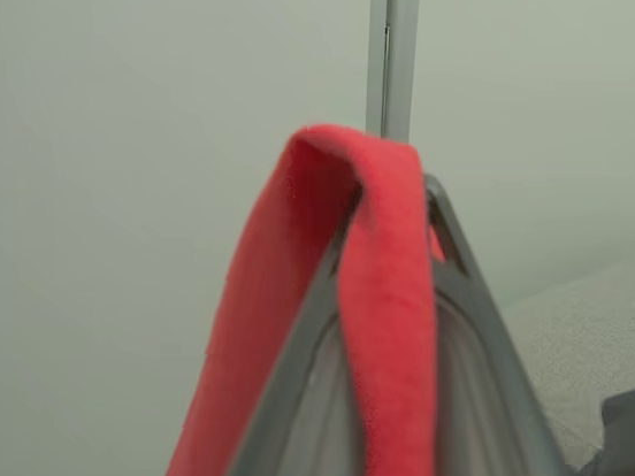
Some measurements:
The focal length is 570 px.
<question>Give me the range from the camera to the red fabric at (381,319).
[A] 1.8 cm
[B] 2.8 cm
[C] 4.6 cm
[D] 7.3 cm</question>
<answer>D</answer>
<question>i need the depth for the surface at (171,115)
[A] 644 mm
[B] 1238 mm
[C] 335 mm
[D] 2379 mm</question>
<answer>A</answer>
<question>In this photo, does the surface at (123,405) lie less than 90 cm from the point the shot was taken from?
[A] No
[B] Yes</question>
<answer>B</answer>
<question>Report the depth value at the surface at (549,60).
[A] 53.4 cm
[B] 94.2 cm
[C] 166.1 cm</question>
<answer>B</answer>
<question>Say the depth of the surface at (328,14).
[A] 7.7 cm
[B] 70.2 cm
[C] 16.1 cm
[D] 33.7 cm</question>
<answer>B</answer>
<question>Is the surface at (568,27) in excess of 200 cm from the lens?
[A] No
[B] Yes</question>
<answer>A</answer>
